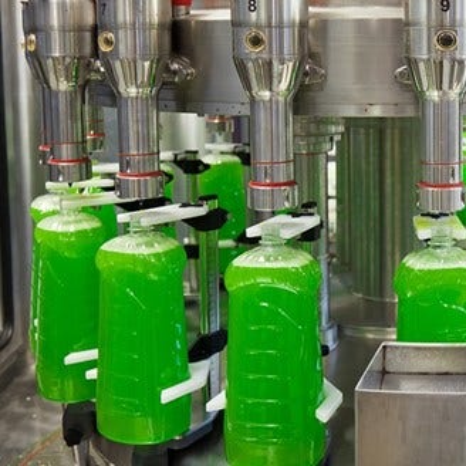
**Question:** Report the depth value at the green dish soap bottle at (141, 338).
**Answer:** roughly 1.72 m

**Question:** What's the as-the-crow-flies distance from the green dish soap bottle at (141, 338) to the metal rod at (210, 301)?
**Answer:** roughly 0.28 m

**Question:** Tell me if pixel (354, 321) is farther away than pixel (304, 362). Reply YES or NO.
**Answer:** YES

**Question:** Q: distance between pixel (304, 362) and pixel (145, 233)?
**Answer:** roughly 0.24 m

